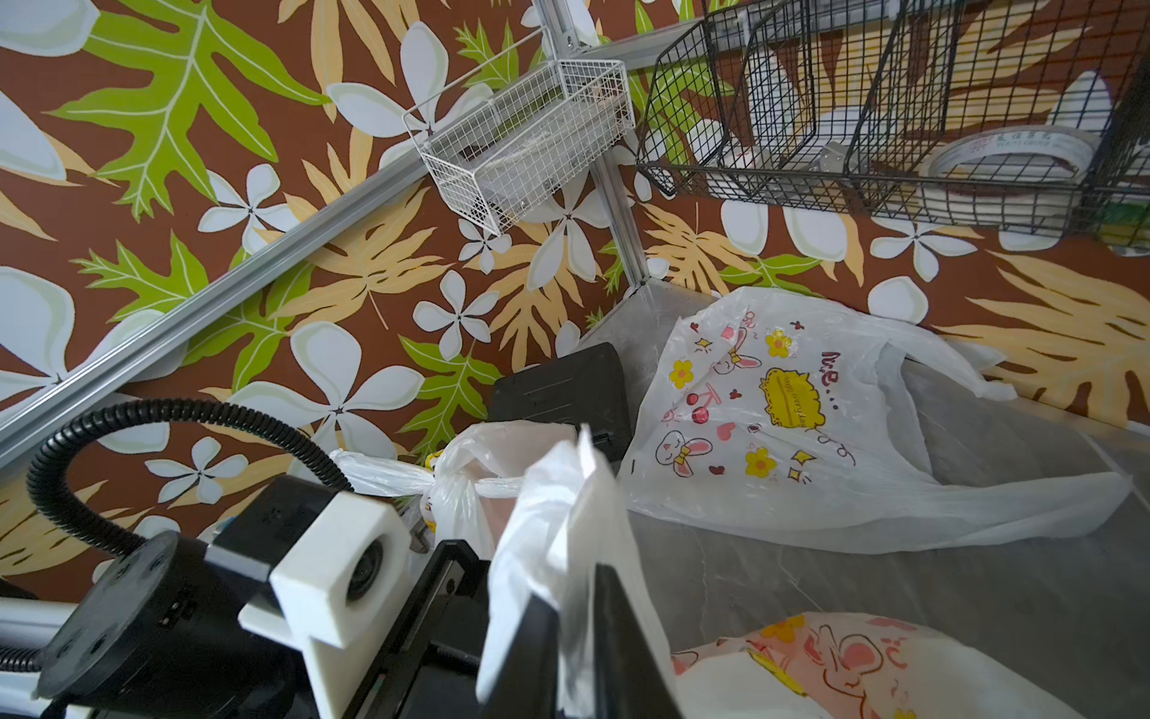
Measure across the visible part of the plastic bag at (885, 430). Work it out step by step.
Physical span ≈ 25.7 cm
Endpoints: (859, 552), (909, 324)
Span in pixels = √((909 − 859)² + (552 − 324)²) = 233 px
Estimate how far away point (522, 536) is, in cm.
9.8
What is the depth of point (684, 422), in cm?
57.7
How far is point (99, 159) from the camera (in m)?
0.406
